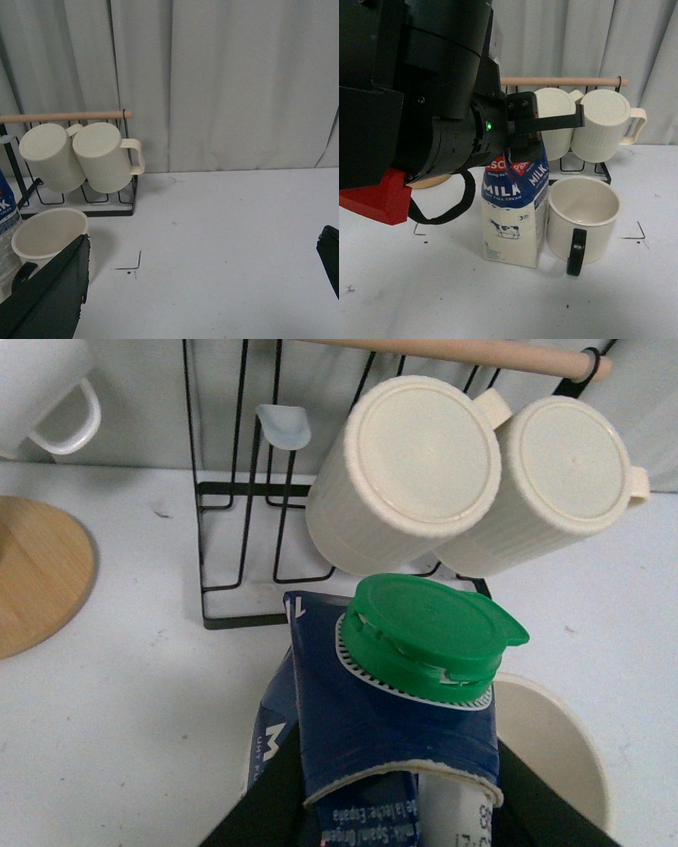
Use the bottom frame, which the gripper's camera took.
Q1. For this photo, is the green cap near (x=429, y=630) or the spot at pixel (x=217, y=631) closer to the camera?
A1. the green cap near (x=429, y=630)

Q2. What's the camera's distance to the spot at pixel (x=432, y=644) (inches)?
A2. 2.7 in

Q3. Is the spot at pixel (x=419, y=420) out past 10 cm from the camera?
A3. yes

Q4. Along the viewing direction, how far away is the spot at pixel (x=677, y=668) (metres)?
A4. 0.366 m

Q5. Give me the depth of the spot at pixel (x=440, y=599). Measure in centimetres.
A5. 8.4 cm

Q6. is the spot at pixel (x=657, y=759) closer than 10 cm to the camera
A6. no

